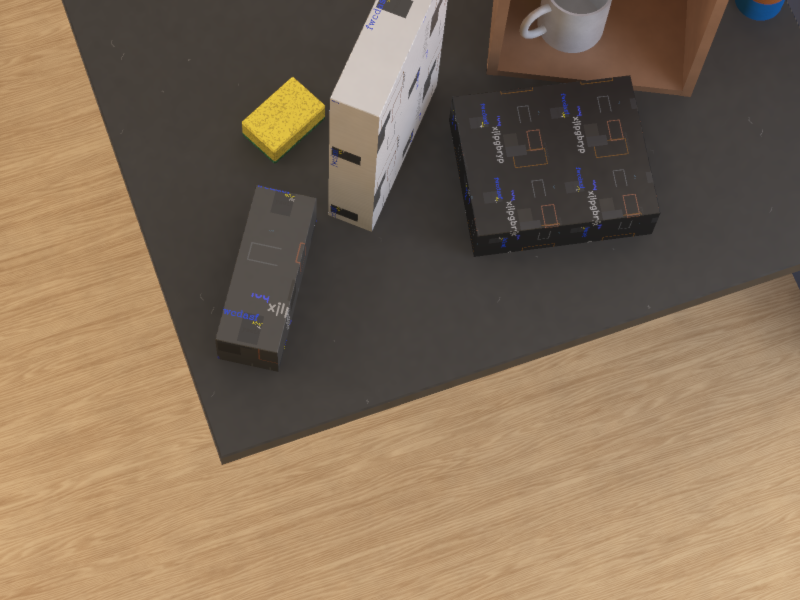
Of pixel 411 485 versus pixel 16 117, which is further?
pixel 16 117

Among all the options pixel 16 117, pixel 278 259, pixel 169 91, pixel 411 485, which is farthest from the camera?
pixel 16 117

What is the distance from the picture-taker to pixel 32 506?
281.0 centimetres

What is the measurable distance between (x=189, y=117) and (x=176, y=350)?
0.639 meters

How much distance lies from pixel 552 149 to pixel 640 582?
0.803m

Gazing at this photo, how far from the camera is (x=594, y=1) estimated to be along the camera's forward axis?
2.391m

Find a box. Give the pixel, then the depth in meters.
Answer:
(381,104), 2.019 meters

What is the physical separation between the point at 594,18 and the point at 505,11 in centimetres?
13.2

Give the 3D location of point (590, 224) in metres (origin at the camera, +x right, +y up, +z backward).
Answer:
(0.219, 0.087, -2.251)

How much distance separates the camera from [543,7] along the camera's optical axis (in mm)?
2307

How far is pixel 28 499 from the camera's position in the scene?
281.3cm

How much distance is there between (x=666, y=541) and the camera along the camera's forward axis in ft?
9.280

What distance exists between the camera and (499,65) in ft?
7.767

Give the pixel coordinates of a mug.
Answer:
[568, 23]

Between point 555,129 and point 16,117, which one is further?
point 16,117

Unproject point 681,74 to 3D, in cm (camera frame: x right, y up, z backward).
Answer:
(34.0, 27.3, -237.3)

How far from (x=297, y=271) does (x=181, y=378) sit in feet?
2.389

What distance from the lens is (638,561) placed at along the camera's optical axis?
2816 millimetres

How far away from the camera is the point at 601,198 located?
7.394ft
